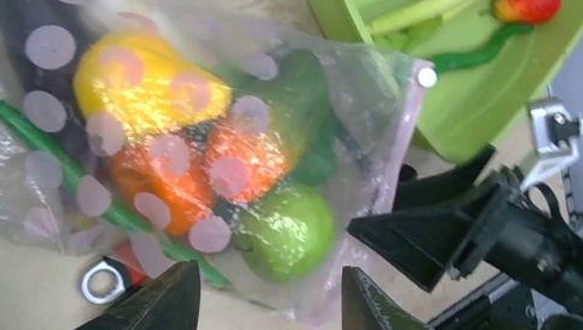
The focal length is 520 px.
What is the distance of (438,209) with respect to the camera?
0.373m

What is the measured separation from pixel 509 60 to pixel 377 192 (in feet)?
1.001

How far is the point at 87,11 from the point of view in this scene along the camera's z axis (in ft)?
1.003

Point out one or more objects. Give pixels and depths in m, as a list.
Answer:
- green apple [290,234]: 0.369 m
- orange ball [253,156]: 0.335 m

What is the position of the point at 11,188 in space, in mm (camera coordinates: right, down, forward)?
(-175, 15, 321)

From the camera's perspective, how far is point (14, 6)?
0.293 m

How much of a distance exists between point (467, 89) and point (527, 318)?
307 millimetres

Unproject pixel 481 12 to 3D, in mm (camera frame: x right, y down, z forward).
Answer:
(224, -180, 613)

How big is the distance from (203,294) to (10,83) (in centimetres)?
22.3

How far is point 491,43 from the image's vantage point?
2.009 feet

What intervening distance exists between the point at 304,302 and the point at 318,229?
68mm

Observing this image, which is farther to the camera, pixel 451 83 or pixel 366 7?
pixel 451 83

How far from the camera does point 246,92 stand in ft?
1.098

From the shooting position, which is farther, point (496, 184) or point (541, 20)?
point (541, 20)

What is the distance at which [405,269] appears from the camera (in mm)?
386

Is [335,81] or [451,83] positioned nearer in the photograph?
[335,81]

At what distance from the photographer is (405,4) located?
0.550m

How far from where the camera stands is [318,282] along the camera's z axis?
0.410m
